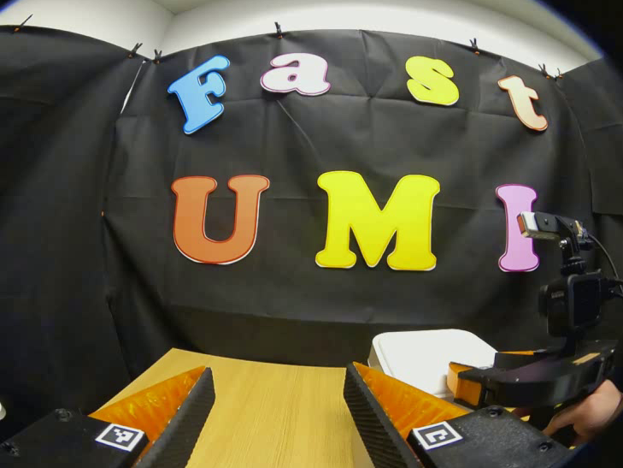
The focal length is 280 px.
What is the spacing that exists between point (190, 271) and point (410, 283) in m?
0.63

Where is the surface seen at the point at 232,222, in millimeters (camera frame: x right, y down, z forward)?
(-215, -39, 720)

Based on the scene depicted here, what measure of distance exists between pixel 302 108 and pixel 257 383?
0.86 metres

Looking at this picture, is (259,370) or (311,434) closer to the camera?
(311,434)

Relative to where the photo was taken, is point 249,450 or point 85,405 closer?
point 249,450

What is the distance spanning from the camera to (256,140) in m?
0.72

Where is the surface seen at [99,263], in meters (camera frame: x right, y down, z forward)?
(-0.652, 0.088, 0.656)

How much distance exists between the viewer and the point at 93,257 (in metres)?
0.64

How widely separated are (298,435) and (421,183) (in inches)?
30.10

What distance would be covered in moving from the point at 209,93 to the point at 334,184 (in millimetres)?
525

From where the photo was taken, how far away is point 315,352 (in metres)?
0.72

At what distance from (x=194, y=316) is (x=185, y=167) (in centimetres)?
50.2

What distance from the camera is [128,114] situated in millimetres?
706

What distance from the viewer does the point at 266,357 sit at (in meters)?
0.72

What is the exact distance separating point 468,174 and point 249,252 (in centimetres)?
70.3

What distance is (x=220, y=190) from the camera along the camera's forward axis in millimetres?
718

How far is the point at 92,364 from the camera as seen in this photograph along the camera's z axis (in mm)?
556

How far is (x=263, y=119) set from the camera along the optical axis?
718 mm

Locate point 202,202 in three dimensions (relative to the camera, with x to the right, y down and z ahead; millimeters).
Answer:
(-303, -105, 716)

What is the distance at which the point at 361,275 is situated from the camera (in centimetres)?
72.2

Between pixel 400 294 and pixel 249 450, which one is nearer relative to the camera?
pixel 249 450
